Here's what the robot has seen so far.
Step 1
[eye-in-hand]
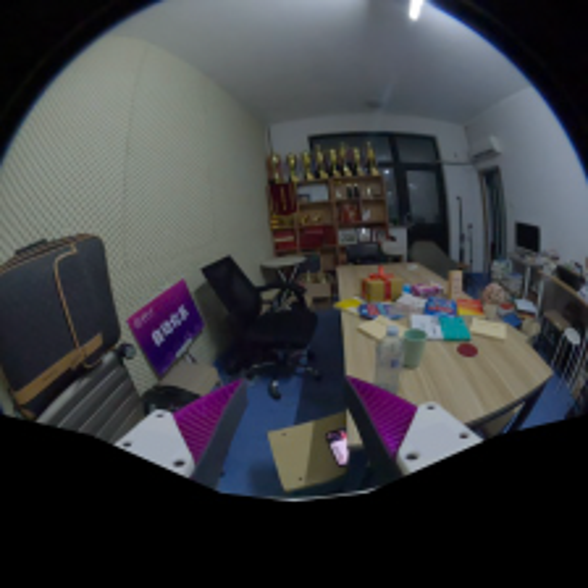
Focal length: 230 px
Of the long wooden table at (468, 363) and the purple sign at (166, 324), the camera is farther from the purple sign.
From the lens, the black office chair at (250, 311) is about one hundred eighty-three centimetres away.
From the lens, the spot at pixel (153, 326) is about one hundred nineteen centimetres away.
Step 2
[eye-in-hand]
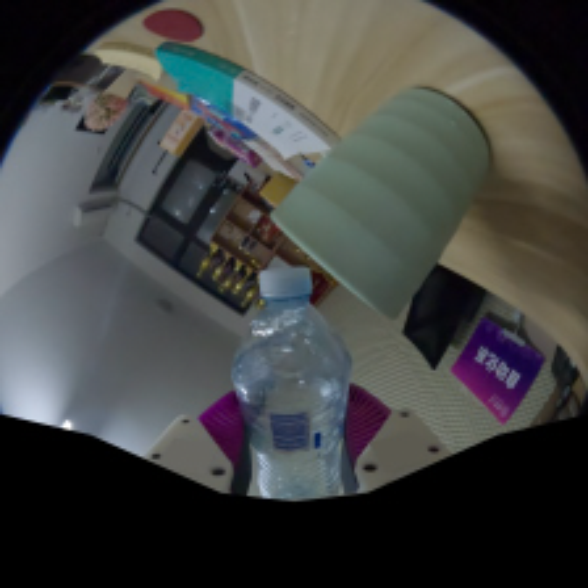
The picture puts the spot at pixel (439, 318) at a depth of one hundred fifteen centimetres.
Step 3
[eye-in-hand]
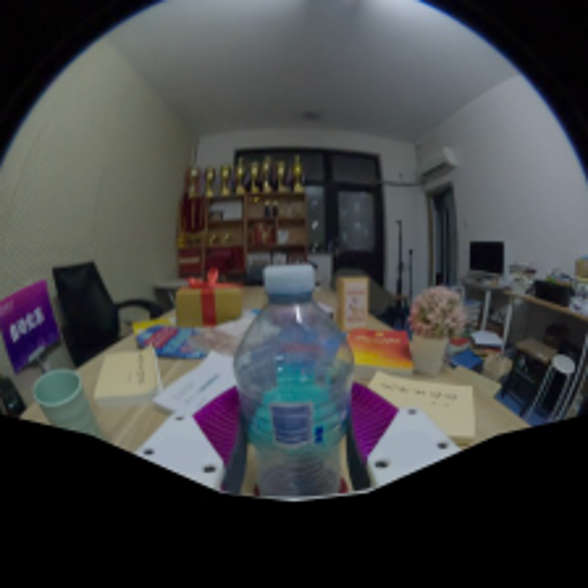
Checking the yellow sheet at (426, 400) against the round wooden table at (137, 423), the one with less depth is the round wooden table.
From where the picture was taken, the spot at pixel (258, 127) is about two hundred eighty-six centimetres away.
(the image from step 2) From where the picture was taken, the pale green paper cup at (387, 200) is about eight centimetres away.
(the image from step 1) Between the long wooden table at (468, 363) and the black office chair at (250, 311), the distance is one hundred fifty-seven centimetres.
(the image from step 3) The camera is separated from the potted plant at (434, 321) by thirty-three centimetres.
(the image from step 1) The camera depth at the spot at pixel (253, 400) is one hundred fifty-eight centimetres.
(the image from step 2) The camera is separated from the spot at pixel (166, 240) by three hundred twenty-one centimetres.
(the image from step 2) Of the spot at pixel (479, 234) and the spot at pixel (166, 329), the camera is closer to the spot at pixel (479, 234).
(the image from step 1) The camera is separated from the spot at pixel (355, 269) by two hundred centimetres.
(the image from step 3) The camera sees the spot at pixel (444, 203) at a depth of two hundred seventy-one centimetres.
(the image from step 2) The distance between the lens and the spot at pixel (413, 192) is eight centimetres.
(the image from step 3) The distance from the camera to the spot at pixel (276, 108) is two hundred thirty-nine centimetres.
